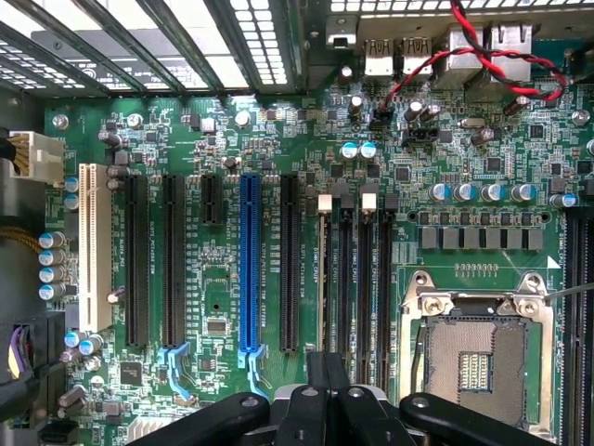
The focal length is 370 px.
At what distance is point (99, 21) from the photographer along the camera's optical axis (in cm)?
12.3

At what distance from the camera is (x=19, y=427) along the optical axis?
175 millimetres

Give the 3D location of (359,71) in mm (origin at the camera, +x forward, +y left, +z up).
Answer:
(186, -32, 80)

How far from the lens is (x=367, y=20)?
6.10 inches

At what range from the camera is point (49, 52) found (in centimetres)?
14.9

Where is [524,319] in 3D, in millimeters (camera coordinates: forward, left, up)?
(183, -116, -46)

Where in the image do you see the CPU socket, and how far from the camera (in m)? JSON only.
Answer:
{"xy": [478, 358], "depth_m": 0.187}

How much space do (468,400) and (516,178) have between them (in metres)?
0.116

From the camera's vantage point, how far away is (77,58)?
159 mm

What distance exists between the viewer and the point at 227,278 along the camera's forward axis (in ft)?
0.640

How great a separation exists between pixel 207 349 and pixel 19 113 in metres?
0.159

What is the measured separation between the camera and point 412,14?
0.151 metres

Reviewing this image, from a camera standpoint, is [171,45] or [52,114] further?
[52,114]

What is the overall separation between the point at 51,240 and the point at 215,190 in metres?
0.091

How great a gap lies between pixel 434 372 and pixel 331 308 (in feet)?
0.204

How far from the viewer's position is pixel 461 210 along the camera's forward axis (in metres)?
0.187

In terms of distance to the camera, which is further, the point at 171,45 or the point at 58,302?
the point at 58,302

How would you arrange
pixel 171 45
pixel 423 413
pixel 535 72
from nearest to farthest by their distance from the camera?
pixel 423 413 < pixel 171 45 < pixel 535 72
